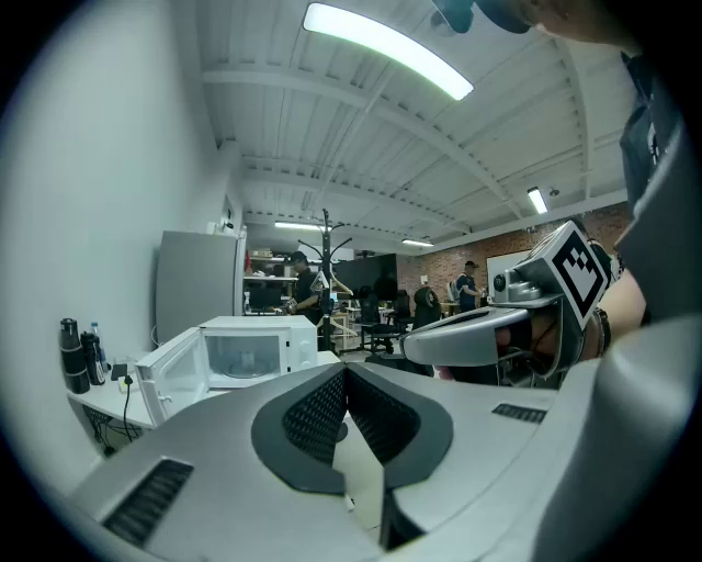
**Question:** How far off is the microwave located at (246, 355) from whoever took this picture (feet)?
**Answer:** 1.9

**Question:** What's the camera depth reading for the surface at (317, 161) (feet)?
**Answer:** 6.6

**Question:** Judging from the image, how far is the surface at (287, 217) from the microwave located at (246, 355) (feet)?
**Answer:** 12.1

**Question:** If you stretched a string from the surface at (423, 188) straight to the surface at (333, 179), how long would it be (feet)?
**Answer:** 5.2

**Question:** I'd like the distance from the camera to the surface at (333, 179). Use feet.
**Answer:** 7.9

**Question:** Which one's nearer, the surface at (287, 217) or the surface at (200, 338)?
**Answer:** surface at (200, 338)

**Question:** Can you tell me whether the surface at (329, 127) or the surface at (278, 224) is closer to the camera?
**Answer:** surface at (329, 127)

